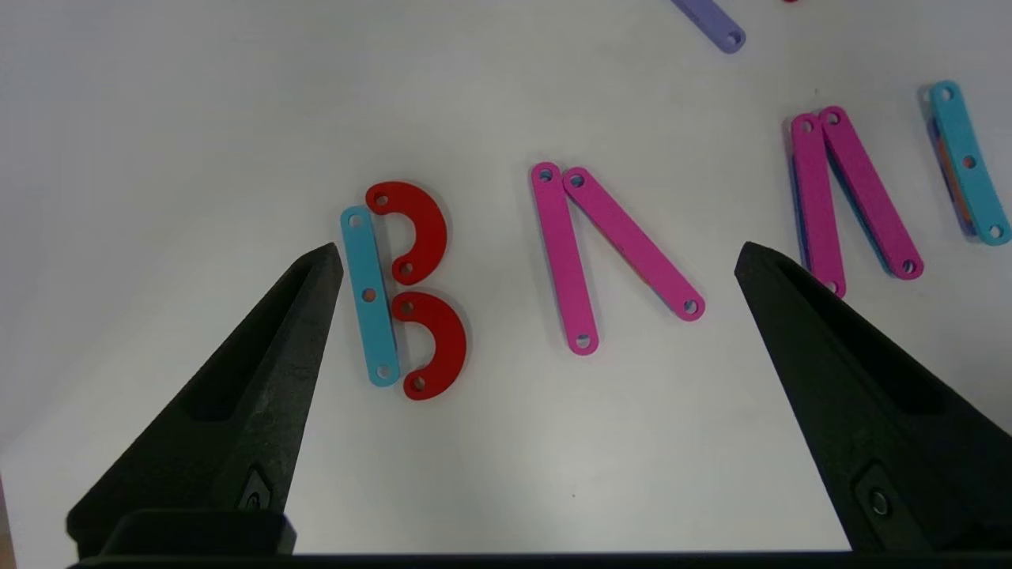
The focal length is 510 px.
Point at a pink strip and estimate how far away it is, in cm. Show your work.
Location: (641, 254)
Opposite edges: (567, 171), (698, 317)
Apparent size = √((698 - 567)² + (317 - 171)²) = 196 px
Physical size ≈ 13.1 cm
Depth = focal length · physical size / apparent size = 510 · 13.1 / 196 = 34.1 cm
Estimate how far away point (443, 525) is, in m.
0.330
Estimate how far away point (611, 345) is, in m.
0.343
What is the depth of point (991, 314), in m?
0.346
